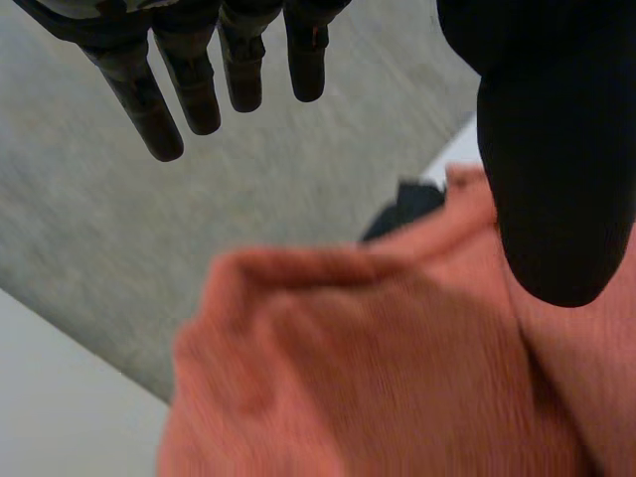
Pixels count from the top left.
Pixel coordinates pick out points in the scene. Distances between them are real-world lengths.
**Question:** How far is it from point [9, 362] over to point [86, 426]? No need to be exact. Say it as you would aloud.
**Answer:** Eleven centimetres

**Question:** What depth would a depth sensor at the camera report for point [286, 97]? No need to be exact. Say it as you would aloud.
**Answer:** Fifty-three centimetres

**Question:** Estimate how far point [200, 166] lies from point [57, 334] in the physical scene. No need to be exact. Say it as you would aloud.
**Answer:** Twenty-seven centimetres

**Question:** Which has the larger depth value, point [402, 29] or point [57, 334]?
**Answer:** Point [402, 29]

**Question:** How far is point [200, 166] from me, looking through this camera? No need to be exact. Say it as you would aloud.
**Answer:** Fifty-one centimetres

